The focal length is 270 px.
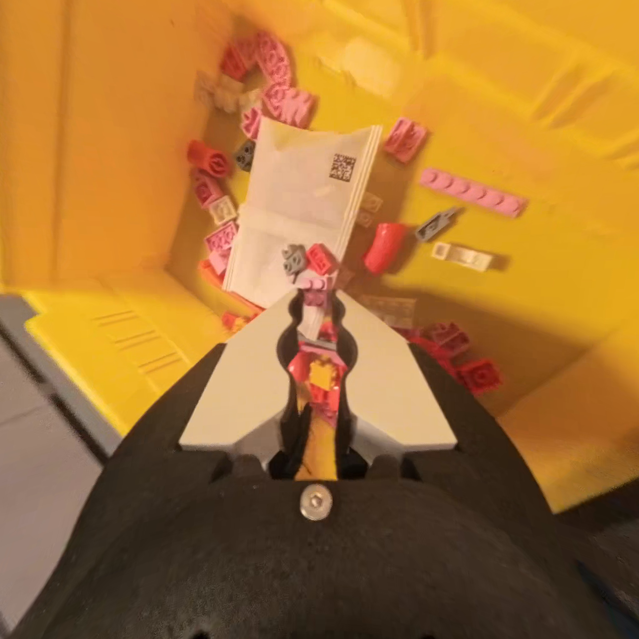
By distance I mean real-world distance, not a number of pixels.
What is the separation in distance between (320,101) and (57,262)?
193 mm

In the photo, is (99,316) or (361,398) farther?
(99,316)

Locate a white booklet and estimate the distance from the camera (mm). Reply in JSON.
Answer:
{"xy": [304, 193], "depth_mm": 149}

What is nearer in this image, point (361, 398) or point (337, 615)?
point (337, 615)

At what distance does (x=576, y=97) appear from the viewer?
0.219 feet

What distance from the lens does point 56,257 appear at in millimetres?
173

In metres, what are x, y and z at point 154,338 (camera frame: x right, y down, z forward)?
(-0.114, 0.014, 0.186)

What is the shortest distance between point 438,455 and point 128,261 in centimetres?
24.7

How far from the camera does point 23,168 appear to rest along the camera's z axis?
0.137m

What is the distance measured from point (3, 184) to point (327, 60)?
17.6 cm

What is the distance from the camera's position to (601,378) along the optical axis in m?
0.115

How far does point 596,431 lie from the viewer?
10.2 centimetres

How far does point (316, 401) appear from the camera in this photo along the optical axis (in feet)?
0.651

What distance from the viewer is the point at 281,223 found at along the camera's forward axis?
0.515ft

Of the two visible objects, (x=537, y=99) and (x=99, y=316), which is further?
(x=99, y=316)

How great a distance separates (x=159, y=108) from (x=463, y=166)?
0.575 ft

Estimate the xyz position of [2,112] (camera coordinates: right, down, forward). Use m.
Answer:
(-0.143, -0.093, 0.121)

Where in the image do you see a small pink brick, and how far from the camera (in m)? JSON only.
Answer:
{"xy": [314, 299], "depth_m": 0.149}

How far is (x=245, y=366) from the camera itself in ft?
0.282
